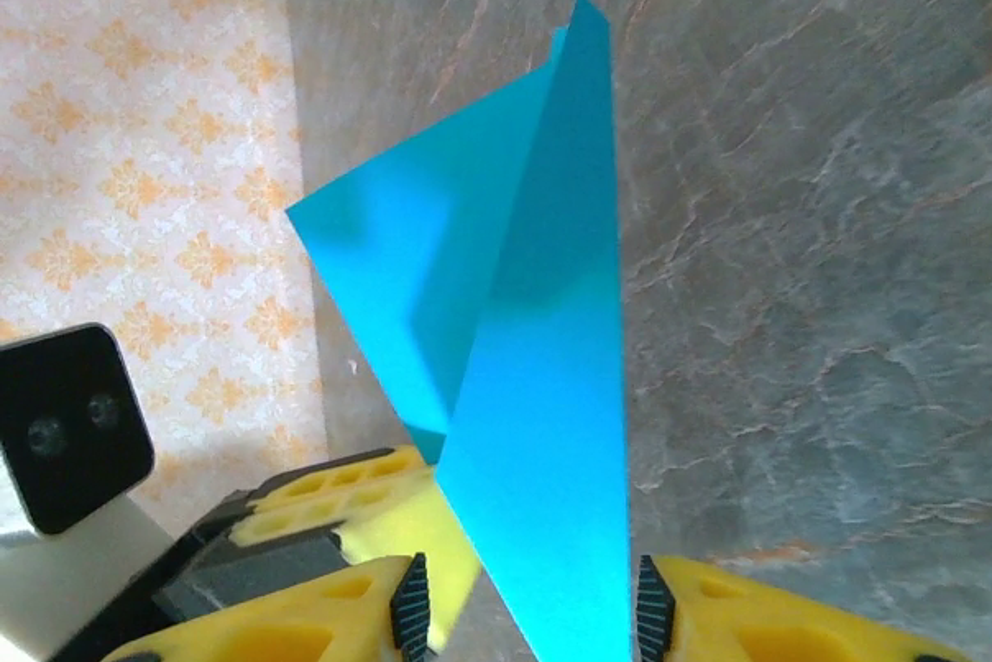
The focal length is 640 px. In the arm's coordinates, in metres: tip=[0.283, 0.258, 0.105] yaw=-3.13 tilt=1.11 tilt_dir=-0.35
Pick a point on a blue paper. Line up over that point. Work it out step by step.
Blue paper: at (465, 248)
Going straight down, the gripper lands at: (906, 487)
Gap right in the image ≈ -0.051 m
Gap up in the image ≈ 0.050 m
Image right, in the arm's axes = (cos(yaw), sin(yaw)) = (cos(-3.13), sin(-3.13)) = (-1.000, -0.012)
Image up, in the arm's axes = (-sin(yaw), cos(yaw)) = (0.012, -1.000)
Move = gap right × image right + gap up × image up = -0.051 × (-1.000, -0.012) + 0.050 × (0.012, -1.000) = (0.052, -0.049) m
New position = tip + move = (0.283, 0.258) + (0.052, -0.049) = (0.335, 0.209) m
Length of the move = √(0.052² + (-0.049)²) = 0.071 m
Lined up before the move (within 0.02 m)? 0.071 ≥ 0.02, so no
